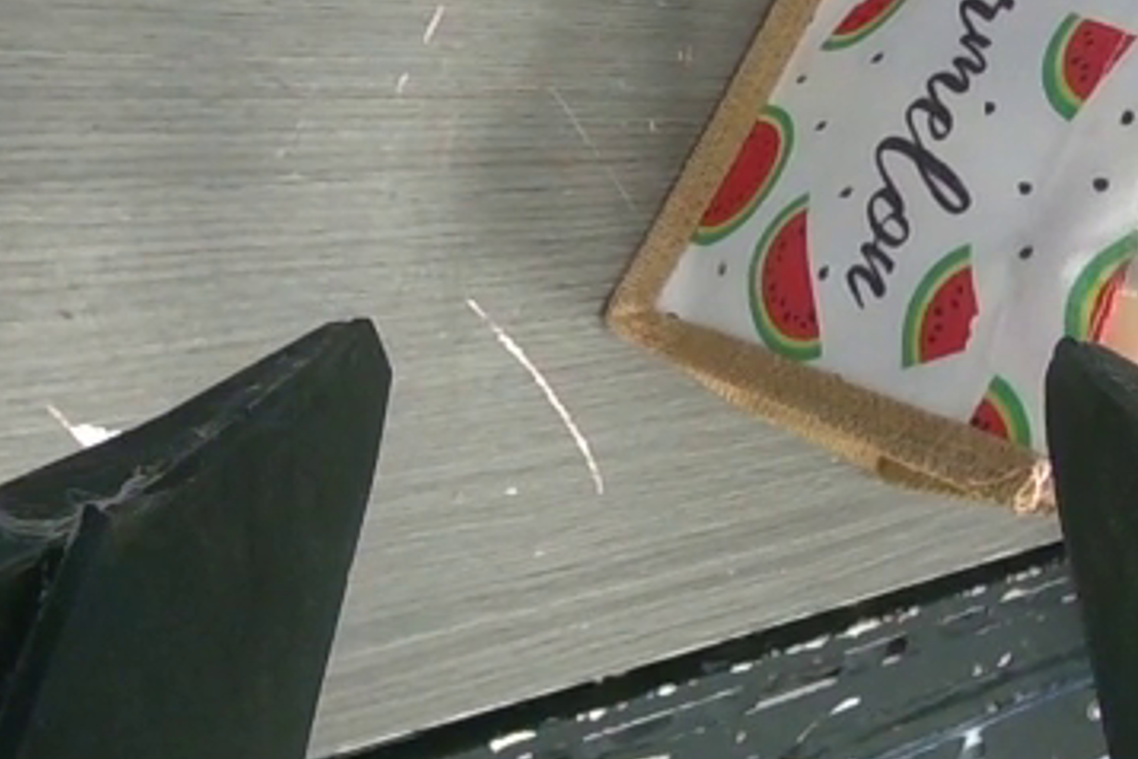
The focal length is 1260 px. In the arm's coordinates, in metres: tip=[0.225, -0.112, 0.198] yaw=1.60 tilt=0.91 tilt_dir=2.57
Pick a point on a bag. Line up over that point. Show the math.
Bag: at (910, 199)
Going straight down, the gripper lands at: (254, 162)
Error right in the image ≈ 0.134 m
Error up in the image ≈ -0.009 m
Image right, in the arm's axes = (cos(yaw), sin(yaw)) = (cos(1.60), sin(1.60)) = (-0.029, 1.000)
Image up, in the arm's axes = (-sin(yaw), cos(yaw)) = (-1.000, -0.029)
Move = error right * image right + error up * image up = 0.134 * (-0.029, 1.000) + (-0.009) * (-1.000, -0.029) = (0.005, 0.134) m
Target = tip + move = (0.225, -0.112) + (0.005, 0.134) = (0.230, 0.022) m
Length of the move = sqrt(0.005^2 + 0.134^2) = 0.134 m
Lined up before moving (within 0.02 m)? 0.134 >= 0.02, so no
